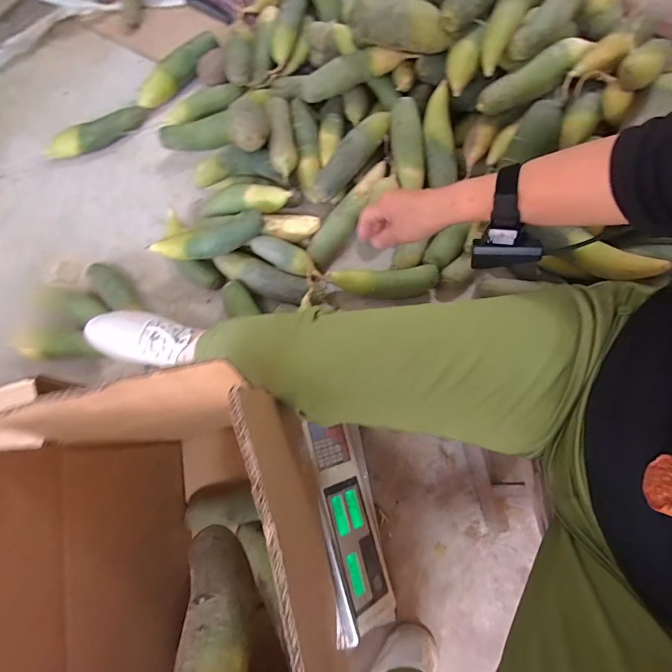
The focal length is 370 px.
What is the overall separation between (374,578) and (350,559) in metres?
0.060

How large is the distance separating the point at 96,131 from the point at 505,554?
121.4 cm

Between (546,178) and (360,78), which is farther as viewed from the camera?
(360,78)

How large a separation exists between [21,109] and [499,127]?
117.2 cm

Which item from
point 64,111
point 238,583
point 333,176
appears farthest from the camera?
point 64,111

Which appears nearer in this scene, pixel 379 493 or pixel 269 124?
pixel 379 493

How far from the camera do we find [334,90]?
2.557 ft

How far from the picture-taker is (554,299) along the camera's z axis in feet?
1.247

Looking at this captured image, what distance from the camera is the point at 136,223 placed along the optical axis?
0.849 meters

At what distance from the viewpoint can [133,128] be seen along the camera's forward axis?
0.898 meters

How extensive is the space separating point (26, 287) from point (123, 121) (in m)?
0.444

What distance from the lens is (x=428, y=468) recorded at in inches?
26.35

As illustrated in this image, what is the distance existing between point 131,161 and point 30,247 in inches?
11.57

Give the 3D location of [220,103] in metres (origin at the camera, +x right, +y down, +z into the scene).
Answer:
(-0.267, -0.539, 0.866)

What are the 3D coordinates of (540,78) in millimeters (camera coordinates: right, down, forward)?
(356, -448, 650)

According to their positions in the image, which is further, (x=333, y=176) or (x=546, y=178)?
(x=333, y=176)

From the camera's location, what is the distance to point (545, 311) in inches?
14.74

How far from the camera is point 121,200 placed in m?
0.863

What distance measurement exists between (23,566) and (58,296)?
572 millimetres

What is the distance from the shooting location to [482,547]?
0.645 metres

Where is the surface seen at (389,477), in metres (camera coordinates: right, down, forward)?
(0.094, 0.251, 0.662)

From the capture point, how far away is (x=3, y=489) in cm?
25.3

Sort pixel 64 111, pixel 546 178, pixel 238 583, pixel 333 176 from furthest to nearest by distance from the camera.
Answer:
pixel 64 111, pixel 333 176, pixel 546 178, pixel 238 583
